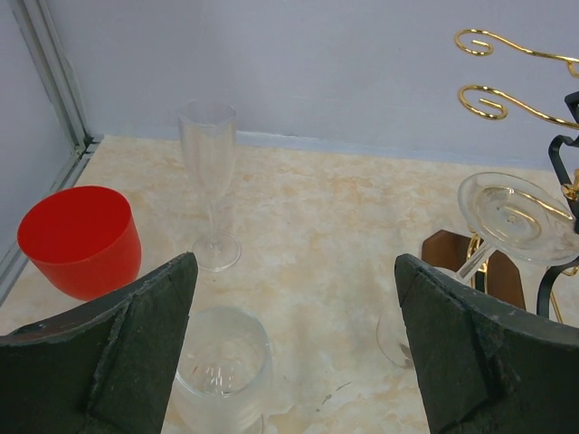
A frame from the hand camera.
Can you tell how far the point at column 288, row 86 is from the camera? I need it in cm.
61.0 cm
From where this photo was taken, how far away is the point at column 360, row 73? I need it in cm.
59.3 cm
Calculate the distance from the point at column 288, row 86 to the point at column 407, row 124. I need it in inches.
9.3 in
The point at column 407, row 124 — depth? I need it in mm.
664 mm
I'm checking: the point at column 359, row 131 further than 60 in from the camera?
no
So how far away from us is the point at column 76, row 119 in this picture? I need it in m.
0.610 m
